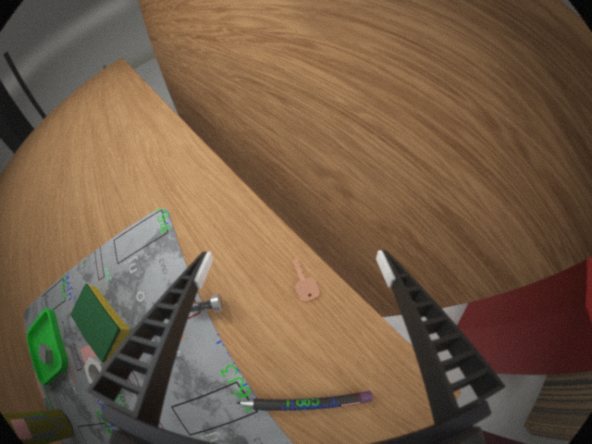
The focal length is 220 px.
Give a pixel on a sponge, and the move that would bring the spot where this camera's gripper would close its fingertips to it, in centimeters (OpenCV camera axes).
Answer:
(99, 323), offset (-23.0, 10.1, 4.8)

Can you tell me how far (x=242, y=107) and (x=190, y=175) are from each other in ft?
1.176

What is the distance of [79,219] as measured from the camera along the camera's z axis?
0.250 metres

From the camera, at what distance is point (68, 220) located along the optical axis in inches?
9.78

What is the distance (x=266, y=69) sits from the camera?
0.361 metres

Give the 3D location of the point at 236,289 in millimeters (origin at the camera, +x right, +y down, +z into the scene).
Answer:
(-64, 72, 220)

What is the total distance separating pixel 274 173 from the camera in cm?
67.7

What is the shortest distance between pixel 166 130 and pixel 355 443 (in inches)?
21.53

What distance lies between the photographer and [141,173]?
290mm

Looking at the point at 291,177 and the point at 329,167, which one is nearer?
the point at 329,167

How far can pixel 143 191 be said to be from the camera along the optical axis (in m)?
0.274

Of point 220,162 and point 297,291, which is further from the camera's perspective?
point 220,162

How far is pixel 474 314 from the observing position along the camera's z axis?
31.82 inches

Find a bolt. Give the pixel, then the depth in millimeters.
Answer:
(212, 303), 192 millimeters

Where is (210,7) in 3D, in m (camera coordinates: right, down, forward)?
(-0.201, -0.503, 0.307)

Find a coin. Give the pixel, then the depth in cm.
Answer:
(239, 439), 14.0 cm

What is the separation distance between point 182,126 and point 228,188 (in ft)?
0.616

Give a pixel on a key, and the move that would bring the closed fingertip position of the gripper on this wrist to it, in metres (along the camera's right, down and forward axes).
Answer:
(305,285), offset (0.011, 0.047, 0.107)

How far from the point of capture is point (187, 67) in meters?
0.626

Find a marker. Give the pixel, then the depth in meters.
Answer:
[308, 402], 0.157 meters

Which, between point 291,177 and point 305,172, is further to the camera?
point 291,177

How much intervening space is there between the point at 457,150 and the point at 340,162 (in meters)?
0.226
